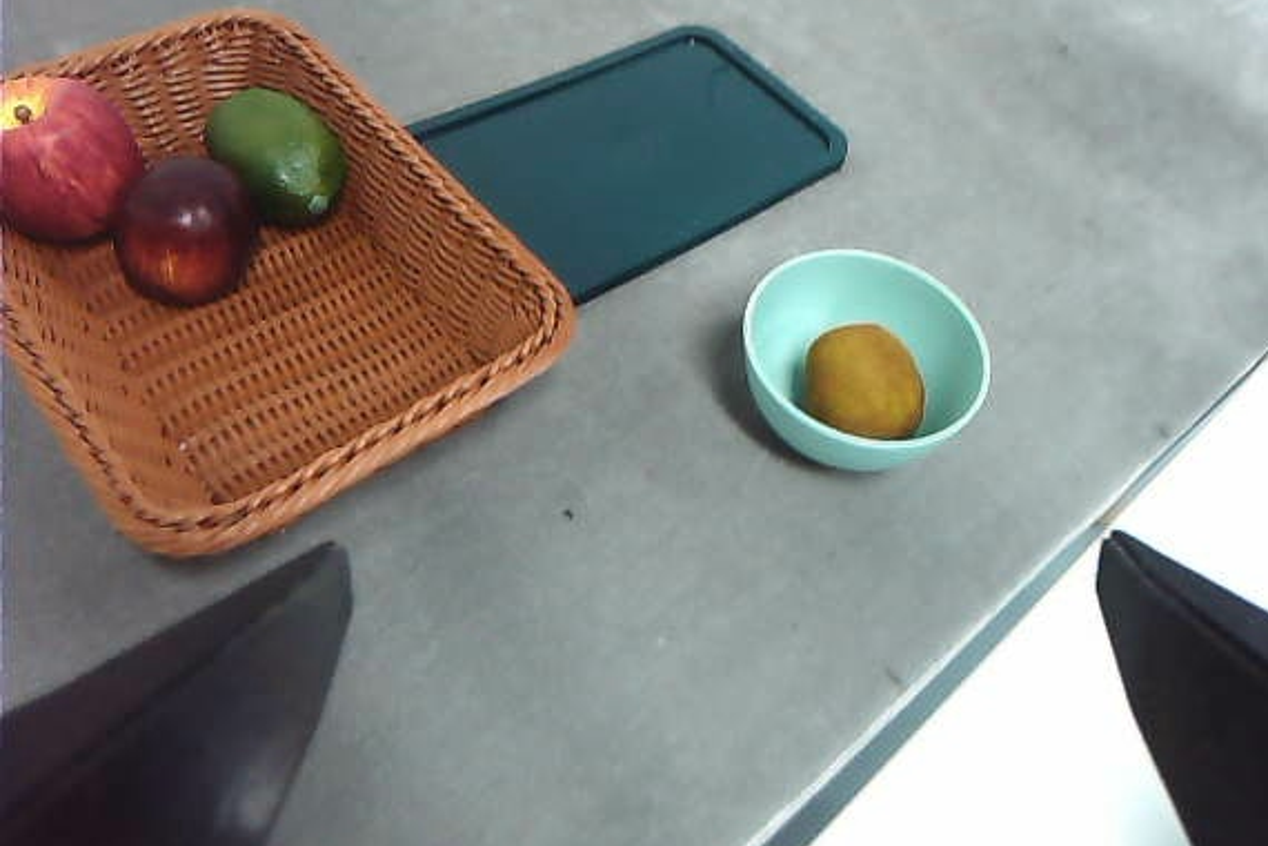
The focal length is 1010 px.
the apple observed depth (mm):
452
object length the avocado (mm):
75
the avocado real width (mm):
48
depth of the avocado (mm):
491
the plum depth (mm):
450
